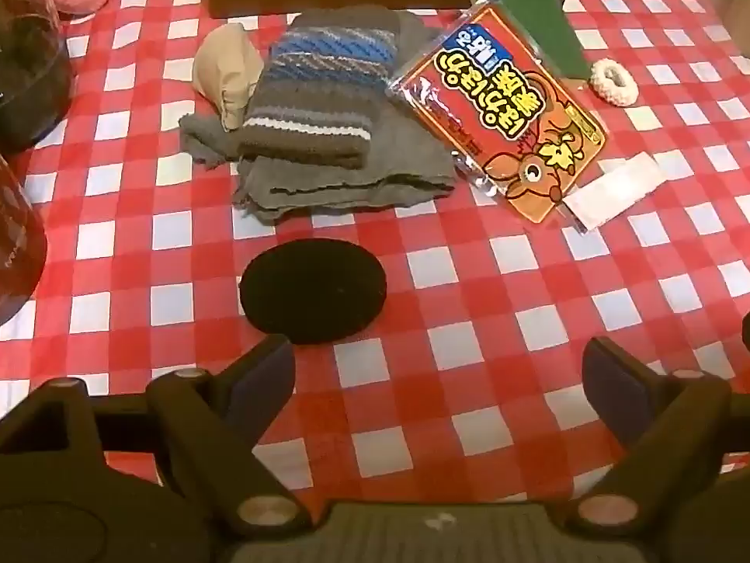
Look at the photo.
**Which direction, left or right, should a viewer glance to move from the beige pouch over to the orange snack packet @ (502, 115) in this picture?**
right

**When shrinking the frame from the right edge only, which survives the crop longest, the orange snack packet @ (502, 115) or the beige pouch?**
the beige pouch

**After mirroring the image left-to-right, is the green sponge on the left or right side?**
left

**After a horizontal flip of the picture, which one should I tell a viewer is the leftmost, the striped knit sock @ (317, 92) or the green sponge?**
the green sponge

